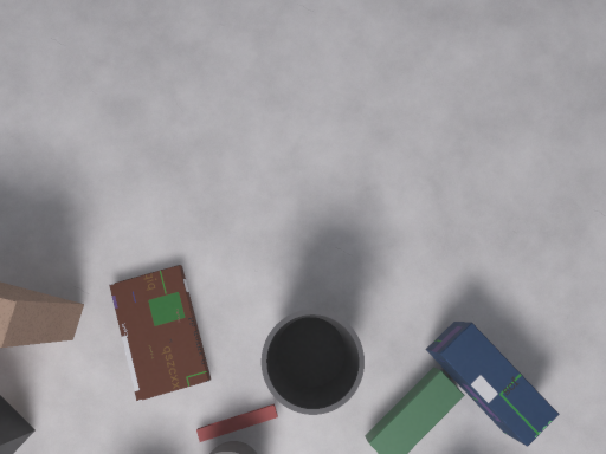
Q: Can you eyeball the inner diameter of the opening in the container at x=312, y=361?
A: 6.2 cm
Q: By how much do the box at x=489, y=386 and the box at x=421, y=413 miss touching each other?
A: 0.5 cm
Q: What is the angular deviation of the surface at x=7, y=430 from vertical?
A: 0 degrees
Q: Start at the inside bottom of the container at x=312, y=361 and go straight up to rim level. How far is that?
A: 10.6 cm
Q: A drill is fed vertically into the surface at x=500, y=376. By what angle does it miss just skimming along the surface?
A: 90 degrees
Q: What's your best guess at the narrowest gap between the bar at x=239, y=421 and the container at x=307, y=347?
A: 2.0 cm
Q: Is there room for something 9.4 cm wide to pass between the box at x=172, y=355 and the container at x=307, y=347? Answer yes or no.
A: no
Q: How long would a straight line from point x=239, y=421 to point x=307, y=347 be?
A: 8.2 cm
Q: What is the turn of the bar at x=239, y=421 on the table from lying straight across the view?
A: 17 degrees
